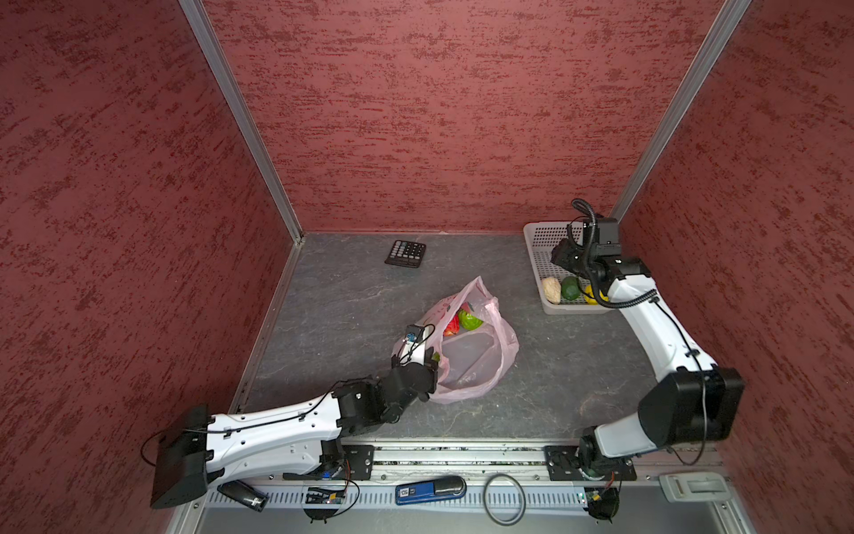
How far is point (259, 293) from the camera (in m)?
1.023
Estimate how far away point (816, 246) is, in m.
0.577
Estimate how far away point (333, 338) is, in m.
0.960
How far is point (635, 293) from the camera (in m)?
0.541
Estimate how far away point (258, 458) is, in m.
0.533
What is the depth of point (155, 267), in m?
0.640
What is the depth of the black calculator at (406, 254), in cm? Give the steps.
True size ≈ 12.6 cm
Endpoints: (389, 250), (423, 257)
Size in pixels = √((423 − 389)² + (257 − 250)²) = 35 px
Focal length ≈ 320 px
Distance = focal length × true size / size in pixels = 320 × 12.6 / 35 = 115.2 cm
